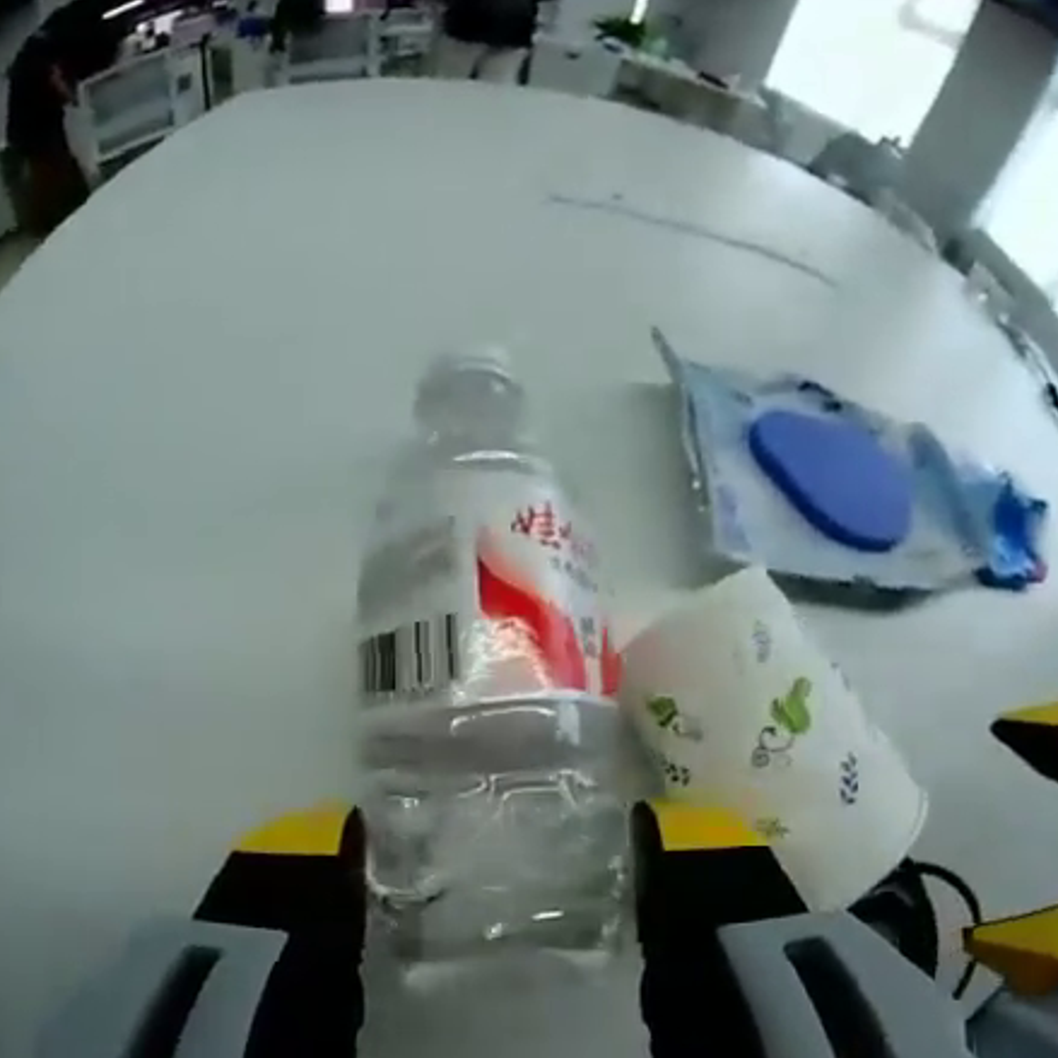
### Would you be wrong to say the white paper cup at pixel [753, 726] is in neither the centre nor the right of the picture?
Yes.

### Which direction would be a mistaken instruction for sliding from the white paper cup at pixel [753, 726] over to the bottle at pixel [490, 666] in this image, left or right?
Right.

